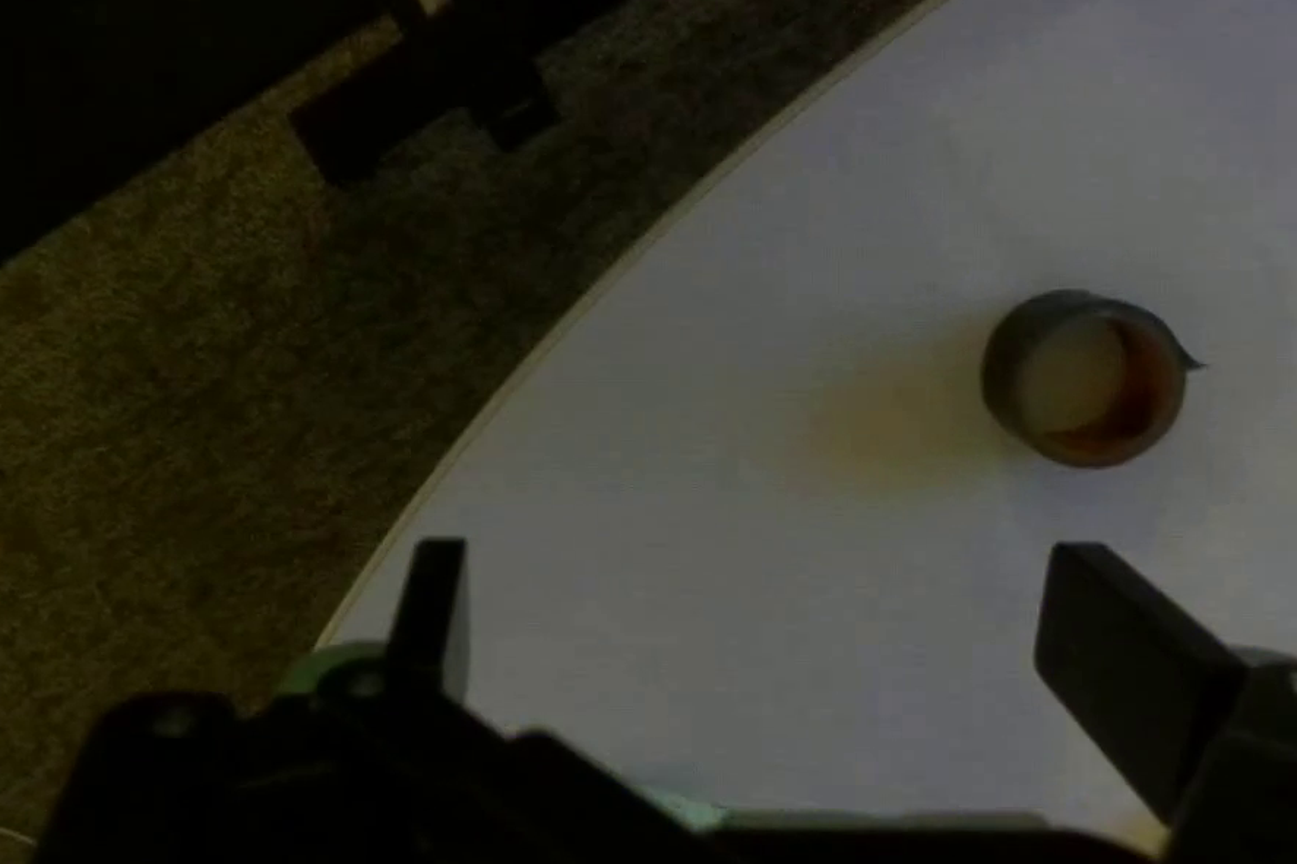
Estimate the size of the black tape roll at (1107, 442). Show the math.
True size ≈ 4.8 cm
Edge pixels: (1047, 457), (1118, 300)
Apparent size = √((1118 - 1047)² + (457 - 300)²) = 172 px
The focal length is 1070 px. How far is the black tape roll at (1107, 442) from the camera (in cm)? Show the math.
Distance from the camera = focal length × true size / apparent size = 1070 × 4.8 / 172 = 29.9 cm
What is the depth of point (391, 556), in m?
0.348
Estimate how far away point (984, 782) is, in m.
0.354
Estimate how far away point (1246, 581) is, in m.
0.333
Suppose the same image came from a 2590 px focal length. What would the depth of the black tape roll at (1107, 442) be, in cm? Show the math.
Distance from the camera = focal length × true size / apparent size = 2590 × 4.8 / 172 = 72.3 cm
